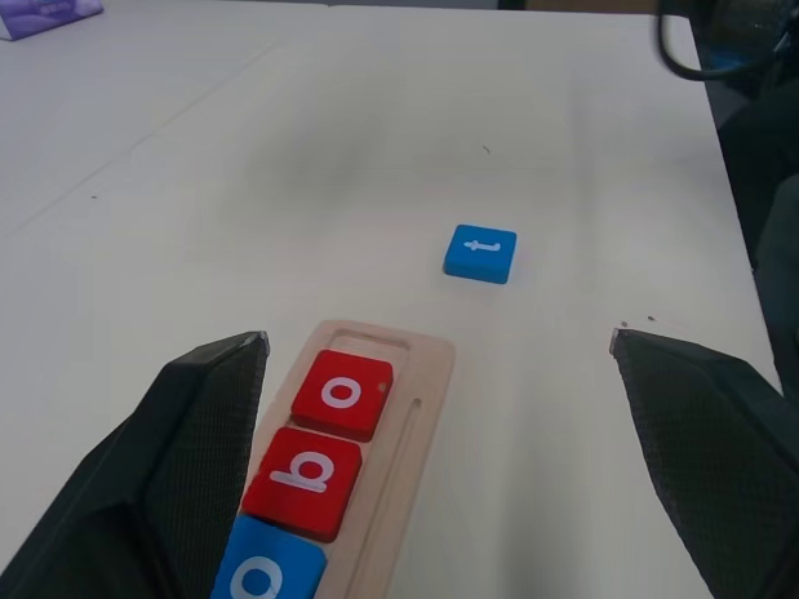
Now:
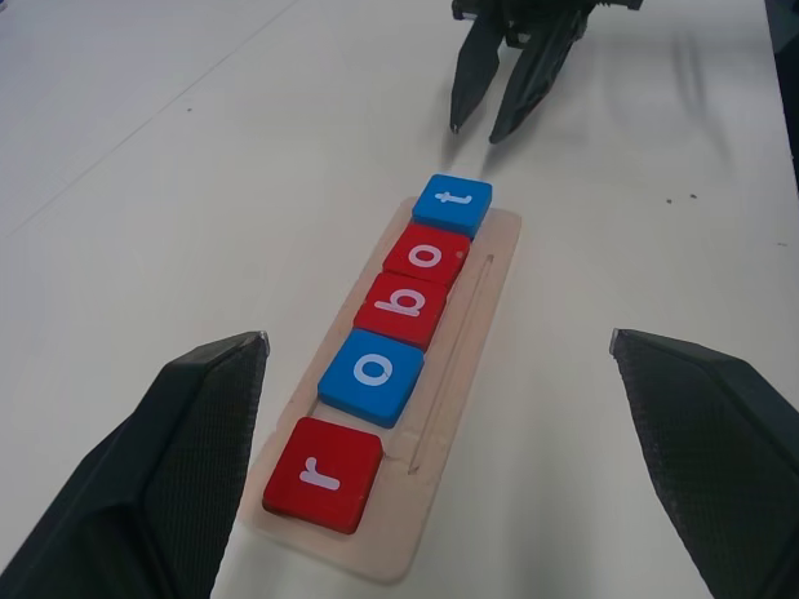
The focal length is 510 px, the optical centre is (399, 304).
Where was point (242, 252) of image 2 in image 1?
[136, 377]
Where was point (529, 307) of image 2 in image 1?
[468, 447]
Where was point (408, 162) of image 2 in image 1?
[337, 262]
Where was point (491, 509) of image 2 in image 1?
out of view
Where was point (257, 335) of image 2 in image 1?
on the gripper
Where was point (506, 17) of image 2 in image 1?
moved
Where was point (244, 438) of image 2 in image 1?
on the gripper
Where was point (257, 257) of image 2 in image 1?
hidden
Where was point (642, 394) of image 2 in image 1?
on the gripper
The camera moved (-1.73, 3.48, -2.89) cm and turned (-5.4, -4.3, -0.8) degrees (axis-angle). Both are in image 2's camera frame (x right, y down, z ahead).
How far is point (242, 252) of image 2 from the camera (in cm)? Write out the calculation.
In image 1: (136, 377)
Lens distortion: small
Without the rotation = (136, 377) rotated by (5.4, 4.3, 0.8) degrees = (184, 324)
Parallax in y = 324 − 252 = 72 px
Pixels from centre = 324 − 304 = 20 px
Depth = (focal length × move down − pixels from centre × move ahead) ÷ parallax = (510 × 3.48 − 20 × (-2.89)) ÷ 72 = (1774.8 − (-57.8)) ÷ 72 = 1832.6 ÷ 72 = 25.5 cm
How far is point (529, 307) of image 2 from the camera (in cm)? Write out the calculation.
In image 1: (468, 447)
Lens distortion: small
Without the rotation = (468, 447) rotated by (5.4, 4.3, 0.8) degrees = (504, 399)
Parallax in y = 399 − 307 = 92 px
Pixels from centre = 399 − 304 = 95 px
Depth = (focal length × move down − pixels from centre × move ahead) ÷ parallax = (510 × 3.48 − 95 × (-2.89)) ÷ 92 = (1774.8 − (-274.55)) ÷ 92 = 2049.35 ÷ 92 = 22.3 cm
